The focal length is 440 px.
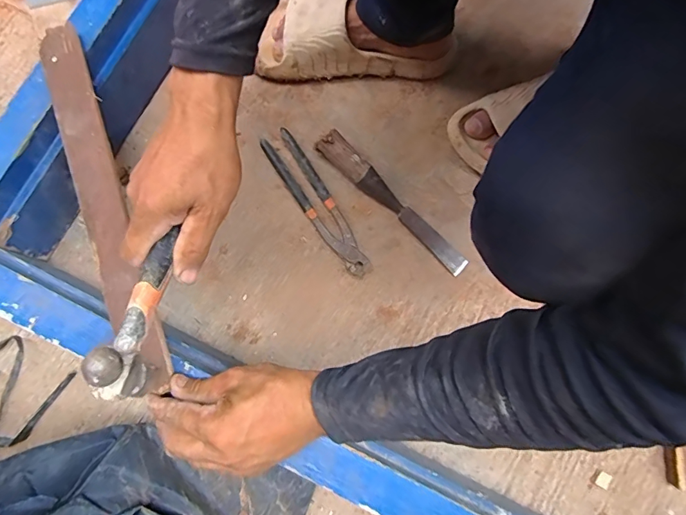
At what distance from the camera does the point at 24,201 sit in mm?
449

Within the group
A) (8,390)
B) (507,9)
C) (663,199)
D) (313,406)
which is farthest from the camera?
(507,9)

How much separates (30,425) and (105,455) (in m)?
0.154

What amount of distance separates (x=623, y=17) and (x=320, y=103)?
1.260 feet

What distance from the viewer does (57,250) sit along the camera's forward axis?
538mm

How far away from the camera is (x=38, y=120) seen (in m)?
0.429

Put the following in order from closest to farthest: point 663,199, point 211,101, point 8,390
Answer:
1. point 663,199
2. point 211,101
3. point 8,390

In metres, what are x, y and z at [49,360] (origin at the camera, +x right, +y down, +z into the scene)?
(-0.362, 0.126, 0.515)

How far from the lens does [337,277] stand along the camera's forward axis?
582mm

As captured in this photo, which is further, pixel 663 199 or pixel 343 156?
pixel 343 156

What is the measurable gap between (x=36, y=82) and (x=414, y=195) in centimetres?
46.4

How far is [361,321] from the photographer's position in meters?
0.575

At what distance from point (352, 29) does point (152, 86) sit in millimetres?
279

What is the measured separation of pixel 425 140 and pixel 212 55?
38.4cm

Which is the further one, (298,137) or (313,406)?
(298,137)

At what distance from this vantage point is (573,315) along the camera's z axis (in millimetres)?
277

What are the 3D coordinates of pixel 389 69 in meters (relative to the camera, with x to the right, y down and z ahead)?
(0.061, -0.262, 0.621)

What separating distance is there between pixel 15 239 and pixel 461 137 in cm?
55.7

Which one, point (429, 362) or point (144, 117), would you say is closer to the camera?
point (429, 362)

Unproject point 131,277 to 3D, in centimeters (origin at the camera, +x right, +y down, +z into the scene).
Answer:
(-19.8, 1.9, 39.7)

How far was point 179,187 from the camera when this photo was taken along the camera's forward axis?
31.3 centimetres

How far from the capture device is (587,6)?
2.251ft

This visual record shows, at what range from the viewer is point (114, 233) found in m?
0.401
